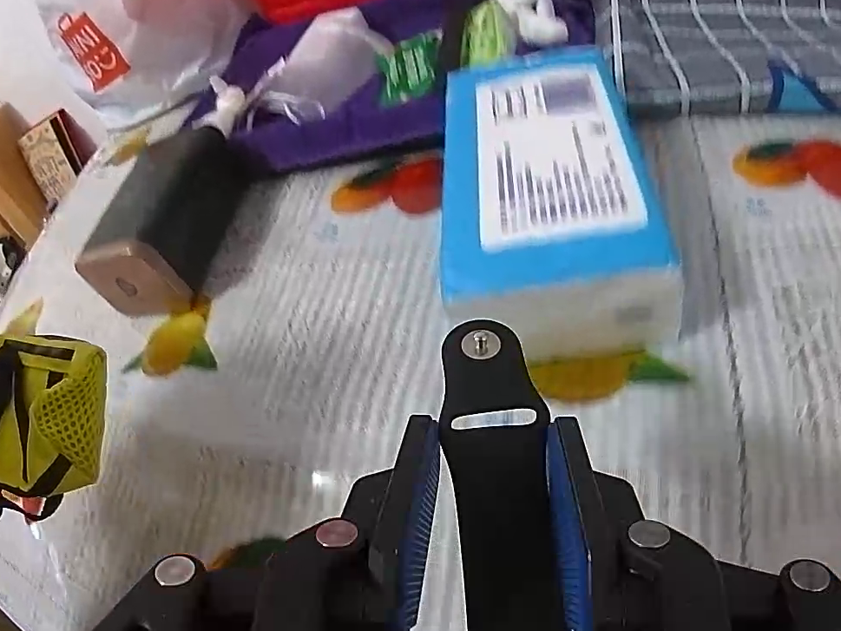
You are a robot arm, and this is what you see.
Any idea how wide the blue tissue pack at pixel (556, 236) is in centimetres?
8.6
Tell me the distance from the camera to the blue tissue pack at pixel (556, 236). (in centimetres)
19.5
